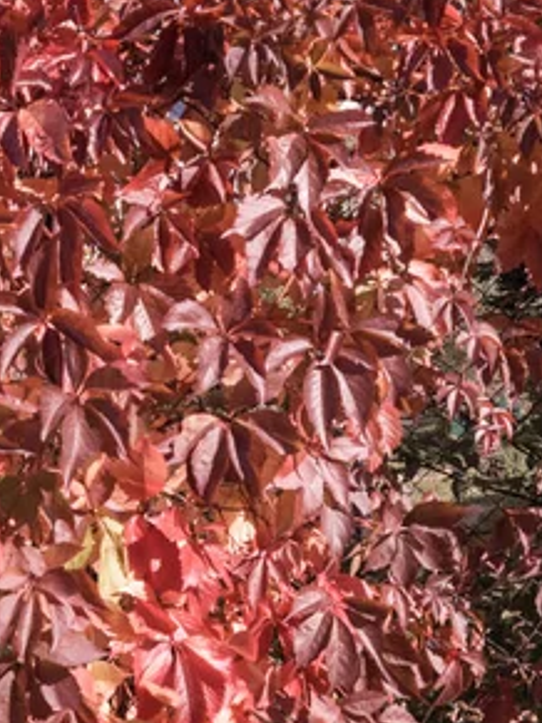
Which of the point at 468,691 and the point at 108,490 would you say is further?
the point at 468,691

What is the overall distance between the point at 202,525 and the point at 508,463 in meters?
1.56

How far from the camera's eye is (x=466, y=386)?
2.67m

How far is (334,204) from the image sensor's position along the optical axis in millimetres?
2146

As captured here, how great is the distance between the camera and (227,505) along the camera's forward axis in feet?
6.69

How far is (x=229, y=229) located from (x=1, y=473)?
421mm

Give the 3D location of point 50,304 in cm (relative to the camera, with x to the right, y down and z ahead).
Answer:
(-26, -7, 162)

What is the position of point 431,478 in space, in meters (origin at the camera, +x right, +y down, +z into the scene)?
(0.40, 0.29, 3.46)

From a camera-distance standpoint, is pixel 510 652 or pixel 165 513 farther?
pixel 510 652

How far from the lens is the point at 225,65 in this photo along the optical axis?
6.08 feet

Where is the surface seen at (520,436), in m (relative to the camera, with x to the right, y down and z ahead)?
(0.60, 0.18, 3.38)

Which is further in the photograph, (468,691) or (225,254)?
(468,691)

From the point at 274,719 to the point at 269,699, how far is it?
4 cm

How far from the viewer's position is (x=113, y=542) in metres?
1.85

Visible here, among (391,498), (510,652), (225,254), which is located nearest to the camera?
(225,254)

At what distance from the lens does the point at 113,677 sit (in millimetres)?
1782

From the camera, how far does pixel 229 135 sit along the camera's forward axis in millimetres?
1846

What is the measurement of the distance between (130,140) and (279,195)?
0.26m

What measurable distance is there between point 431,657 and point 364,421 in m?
1.23

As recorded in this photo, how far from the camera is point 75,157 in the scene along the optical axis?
1.87m

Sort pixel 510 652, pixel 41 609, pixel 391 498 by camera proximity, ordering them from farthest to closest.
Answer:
pixel 510 652
pixel 391 498
pixel 41 609

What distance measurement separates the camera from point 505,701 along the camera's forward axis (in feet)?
10.7

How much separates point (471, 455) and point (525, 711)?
0.64 meters
